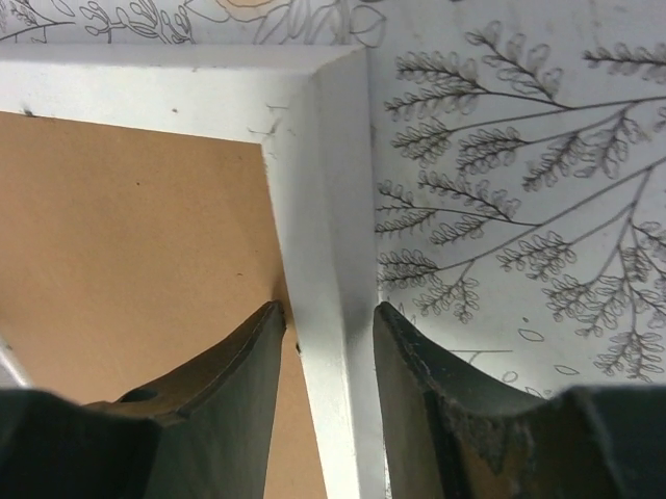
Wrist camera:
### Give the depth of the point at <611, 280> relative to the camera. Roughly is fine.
4 inches.

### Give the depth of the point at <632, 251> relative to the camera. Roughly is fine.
4 inches.

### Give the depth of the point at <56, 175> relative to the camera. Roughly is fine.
7 inches.

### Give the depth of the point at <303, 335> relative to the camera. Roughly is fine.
6 inches.

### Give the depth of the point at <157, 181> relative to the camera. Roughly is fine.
6 inches.

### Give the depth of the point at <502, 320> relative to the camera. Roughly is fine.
5 inches.

